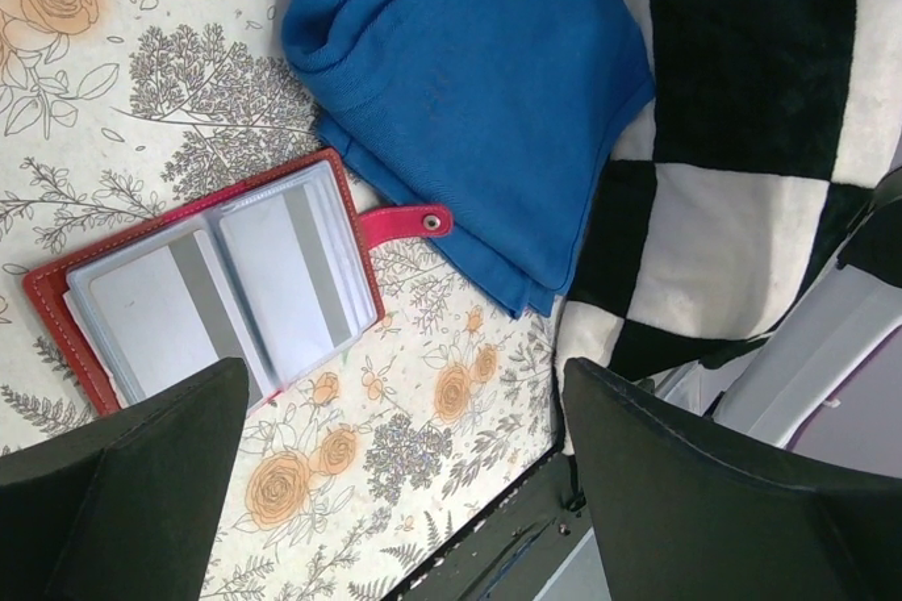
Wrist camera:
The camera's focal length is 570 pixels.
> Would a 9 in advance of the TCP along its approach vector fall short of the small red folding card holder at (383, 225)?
No.
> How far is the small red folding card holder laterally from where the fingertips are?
Probably 0.7 in to the left.
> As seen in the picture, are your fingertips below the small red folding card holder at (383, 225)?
Yes.
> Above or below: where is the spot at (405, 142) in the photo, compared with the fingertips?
The spot at (405, 142) appears above the fingertips in the photo.
